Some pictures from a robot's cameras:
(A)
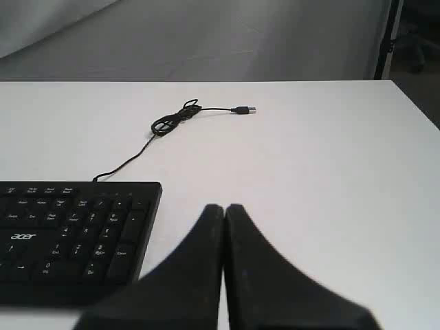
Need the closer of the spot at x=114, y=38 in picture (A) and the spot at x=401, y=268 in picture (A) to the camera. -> The spot at x=401, y=268 in picture (A).
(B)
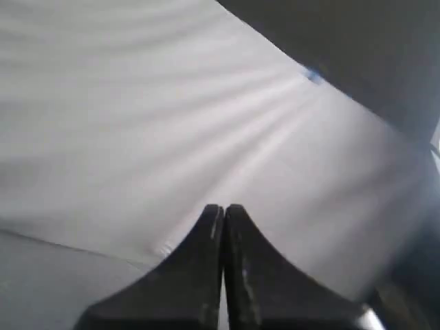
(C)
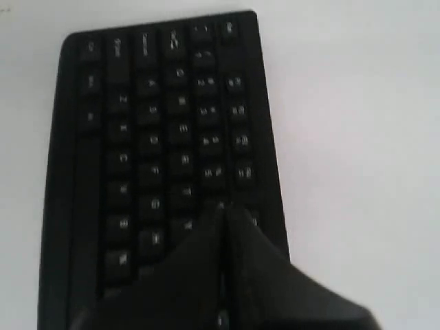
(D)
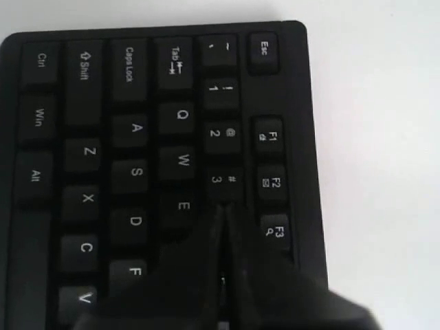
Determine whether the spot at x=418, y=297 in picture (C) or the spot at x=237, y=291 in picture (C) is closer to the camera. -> The spot at x=237, y=291 in picture (C).
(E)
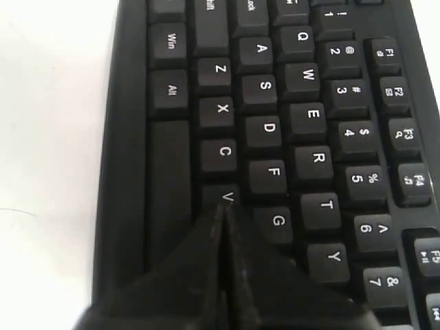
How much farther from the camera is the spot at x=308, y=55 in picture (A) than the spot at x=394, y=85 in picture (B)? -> 9.7in.
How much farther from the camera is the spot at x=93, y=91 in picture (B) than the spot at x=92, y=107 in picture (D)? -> 14.3in.
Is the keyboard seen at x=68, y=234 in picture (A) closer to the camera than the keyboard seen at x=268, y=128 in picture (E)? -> Nope.
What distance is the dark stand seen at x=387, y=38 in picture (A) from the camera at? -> 35.6in.
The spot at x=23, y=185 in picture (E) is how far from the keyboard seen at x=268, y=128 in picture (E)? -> 4.4in.
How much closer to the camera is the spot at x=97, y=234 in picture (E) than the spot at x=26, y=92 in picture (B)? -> 12.8in.
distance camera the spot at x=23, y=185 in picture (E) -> 6.0in.
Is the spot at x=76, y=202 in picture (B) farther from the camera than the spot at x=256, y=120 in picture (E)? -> Yep.
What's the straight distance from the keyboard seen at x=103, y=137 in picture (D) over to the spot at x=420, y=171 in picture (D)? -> 5.5in.
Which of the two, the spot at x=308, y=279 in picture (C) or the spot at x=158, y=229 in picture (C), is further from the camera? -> The spot at x=158, y=229 in picture (C).
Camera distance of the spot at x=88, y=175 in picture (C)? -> 8.1in.
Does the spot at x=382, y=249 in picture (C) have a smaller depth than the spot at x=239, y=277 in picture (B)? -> Nope.
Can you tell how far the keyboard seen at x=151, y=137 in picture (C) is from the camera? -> 8.2in.
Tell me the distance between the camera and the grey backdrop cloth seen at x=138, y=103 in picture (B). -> 20.9in.
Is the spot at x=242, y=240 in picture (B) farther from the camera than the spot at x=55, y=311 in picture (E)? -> Nope.
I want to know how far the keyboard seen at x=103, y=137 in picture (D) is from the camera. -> 5.5in.
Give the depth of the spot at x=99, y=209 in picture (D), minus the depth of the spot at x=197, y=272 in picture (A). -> 2.5in.
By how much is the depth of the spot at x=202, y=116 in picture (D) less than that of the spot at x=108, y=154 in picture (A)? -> 12.3in.
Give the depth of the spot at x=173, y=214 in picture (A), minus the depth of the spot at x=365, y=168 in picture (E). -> 8.8in.
